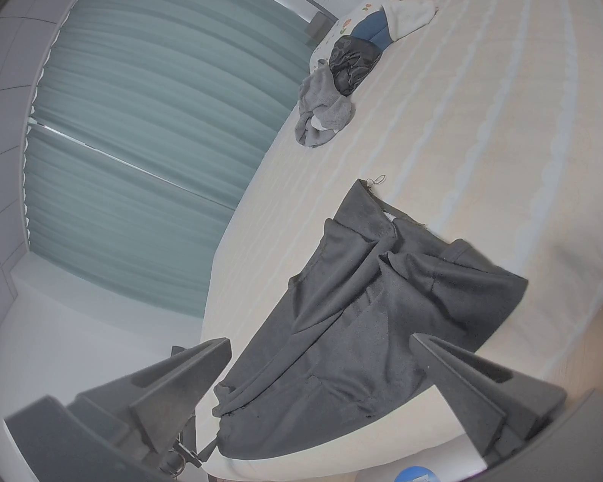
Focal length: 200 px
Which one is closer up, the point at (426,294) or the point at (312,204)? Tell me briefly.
Should be the point at (426,294).
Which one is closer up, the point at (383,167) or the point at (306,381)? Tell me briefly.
Should be the point at (306,381).
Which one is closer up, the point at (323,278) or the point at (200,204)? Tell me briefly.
Should be the point at (323,278).
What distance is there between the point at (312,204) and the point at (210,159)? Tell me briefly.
Best guess: 154.2 centimetres.
